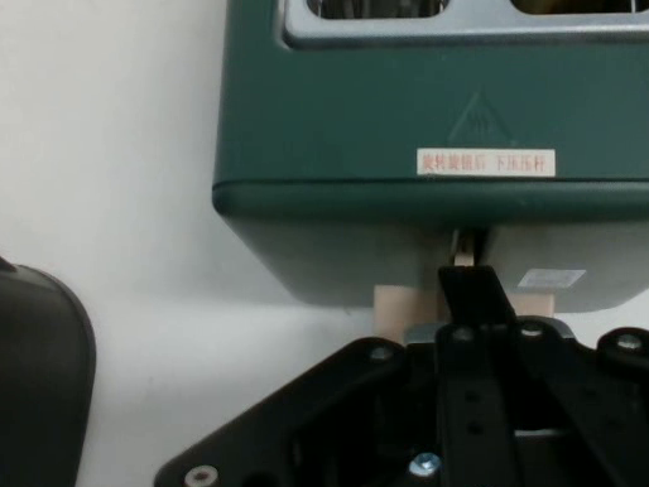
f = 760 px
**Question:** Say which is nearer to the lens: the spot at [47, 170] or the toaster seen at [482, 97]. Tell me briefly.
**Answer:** Should be the toaster seen at [482, 97].

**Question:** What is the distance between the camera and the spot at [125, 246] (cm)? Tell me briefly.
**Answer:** Around 35.1 centimeters.

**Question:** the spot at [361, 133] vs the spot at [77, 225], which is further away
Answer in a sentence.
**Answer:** The spot at [77, 225] is the farther one.

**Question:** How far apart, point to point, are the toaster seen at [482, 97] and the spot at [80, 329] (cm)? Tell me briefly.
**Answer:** Roughly 22.3 centimeters.

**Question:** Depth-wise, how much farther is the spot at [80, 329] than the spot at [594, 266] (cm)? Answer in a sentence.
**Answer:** It's 11.8 centimeters deeper.

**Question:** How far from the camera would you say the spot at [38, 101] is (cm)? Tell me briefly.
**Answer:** 37.9 centimeters, roughly.

